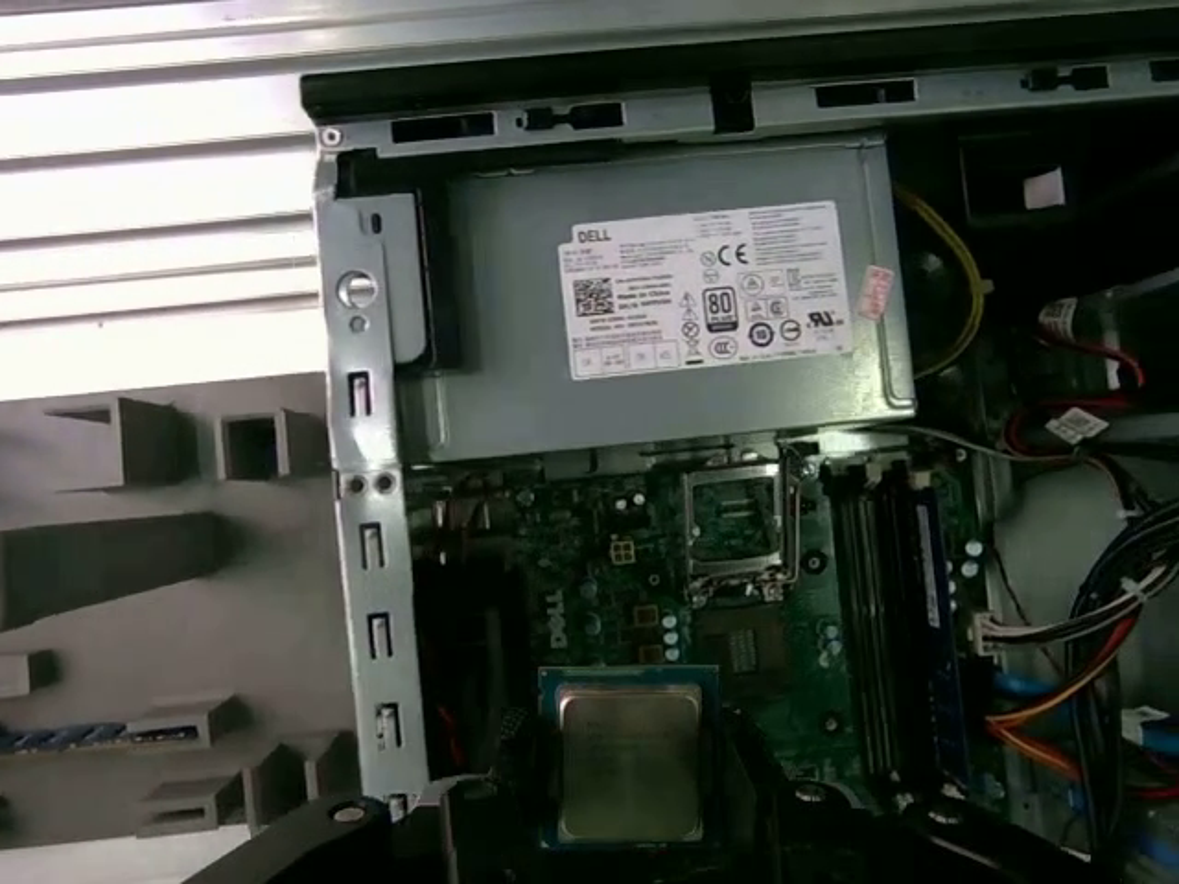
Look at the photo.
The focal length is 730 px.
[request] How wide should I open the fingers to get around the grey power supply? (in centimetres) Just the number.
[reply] 8
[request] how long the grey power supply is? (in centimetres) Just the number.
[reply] 14
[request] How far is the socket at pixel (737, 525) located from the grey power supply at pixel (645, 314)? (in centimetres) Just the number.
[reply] 17
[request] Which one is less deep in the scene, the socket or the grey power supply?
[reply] grey power supply
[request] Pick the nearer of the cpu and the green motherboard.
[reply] cpu
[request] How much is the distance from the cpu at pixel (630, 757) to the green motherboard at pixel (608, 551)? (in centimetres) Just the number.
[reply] 19
